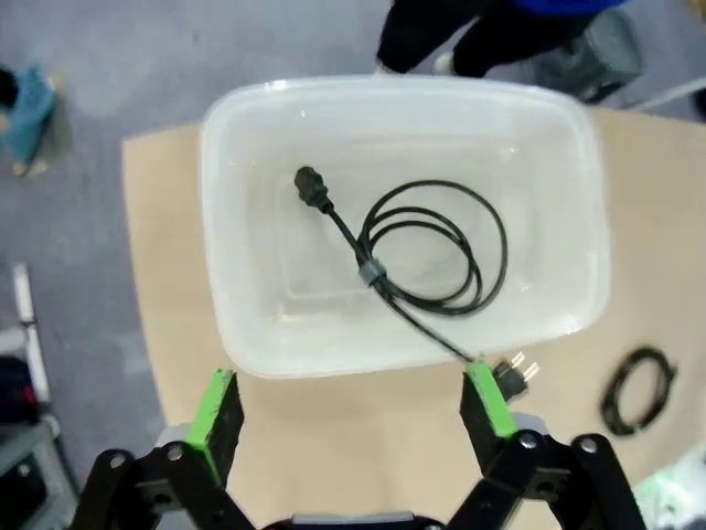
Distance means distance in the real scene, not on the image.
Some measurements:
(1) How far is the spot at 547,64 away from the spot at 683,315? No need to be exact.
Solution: 122 cm
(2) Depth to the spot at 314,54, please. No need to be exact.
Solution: 123 cm
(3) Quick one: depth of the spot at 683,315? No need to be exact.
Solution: 47 cm
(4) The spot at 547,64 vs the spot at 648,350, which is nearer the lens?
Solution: the spot at 648,350
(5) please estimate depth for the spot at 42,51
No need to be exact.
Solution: 107 cm
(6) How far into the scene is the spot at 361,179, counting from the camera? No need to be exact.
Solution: 38 cm
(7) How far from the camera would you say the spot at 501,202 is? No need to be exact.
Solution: 40 cm
